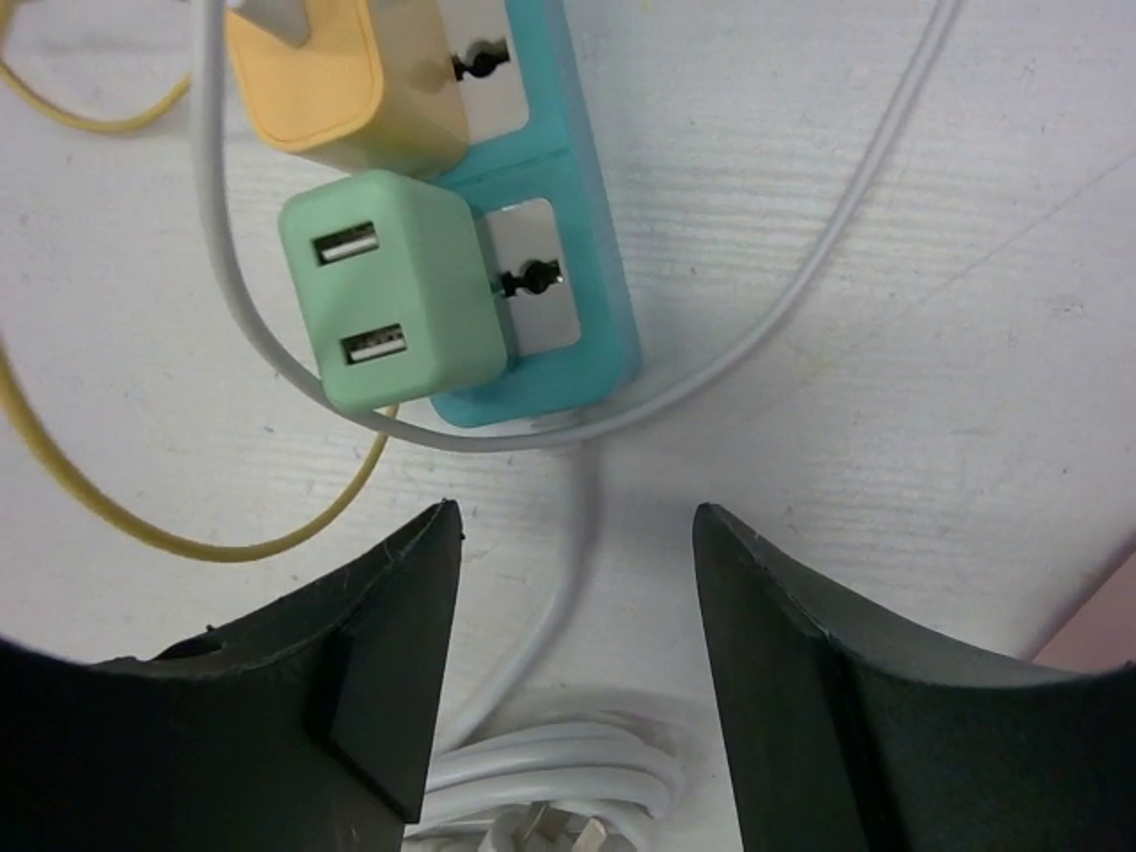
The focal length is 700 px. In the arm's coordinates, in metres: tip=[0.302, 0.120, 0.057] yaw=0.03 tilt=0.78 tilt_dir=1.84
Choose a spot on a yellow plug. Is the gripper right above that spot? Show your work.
Yellow plug: at (357, 98)
Where the gripper would land: (616, 481)
Error right in the picture ≈ -0.031 m
Error up in the picture ≈ 0.080 m
Picture right, in the arm's axes = (cos(yaw), sin(yaw)) = (cos(0.03), sin(0.03)) = (1.000, 0.030)
Picture up, in the arm's axes = (-sin(yaw), cos(yaw)) = (-0.030, 1.000)
Move = error right × picture right + error up × picture up = -0.031 × (1.000, 0.030) + 0.080 × (-0.030, 1.000) = (-0.033, 0.079) m
Goal = tip + move = (0.302, 0.120) + (-0.033, 0.079) = (0.269, 0.199) m
Length of the move = √((-0.033)² + 0.079²) = 0.086 m
Lined up (within 0.02 m)? 0.086 ≥ 0.02, so no
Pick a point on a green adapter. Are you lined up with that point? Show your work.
Green adapter: at (400, 306)
Where the gripper would land: (616, 481)
Error right in the picture ≈ -0.023 m
Error up in the picture ≈ 0.044 m
Picture right, in the arm's axes = (cos(yaw), sin(yaw)) = (cos(0.03), sin(0.03)) = (1.000, 0.030)
Picture up, in the arm's axes = (-sin(yaw), cos(yaw)) = (-0.030, 1.000)
Move = error right × picture right + error up × picture up = -0.023 × (1.000, 0.030) + 0.044 × (-0.030, 1.000) = (-0.024, 0.043) m
Goal = tip + move = (0.302, 0.120) + (-0.024, 0.043) = (0.278, 0.163) m
Length of the move = √((-0.024)² + 0.043²) = 0.049 m
Lined up (within 0.02 m)? 0.049 ≥ 0.02, so no
